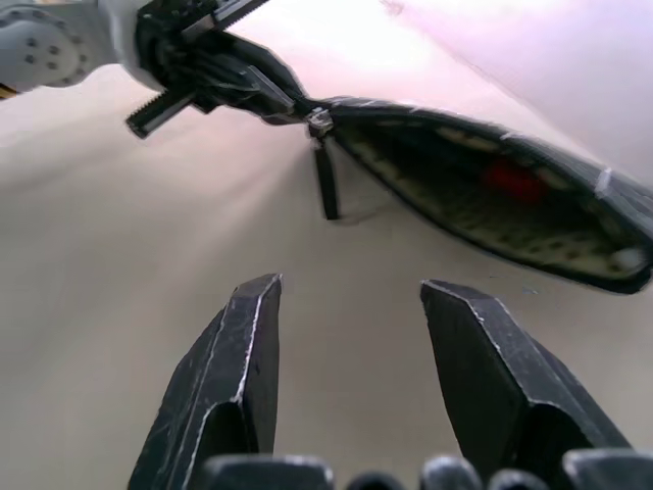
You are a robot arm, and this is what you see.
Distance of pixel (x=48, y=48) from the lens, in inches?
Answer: 9.5 inches
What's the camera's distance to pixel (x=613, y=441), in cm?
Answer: 5.5 centimetres
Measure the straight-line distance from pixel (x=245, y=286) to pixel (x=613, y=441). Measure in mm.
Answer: 67 millimetres
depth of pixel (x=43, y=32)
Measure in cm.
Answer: 23.4 centimetres
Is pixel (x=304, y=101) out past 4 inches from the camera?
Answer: yes
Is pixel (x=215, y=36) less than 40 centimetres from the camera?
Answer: yes
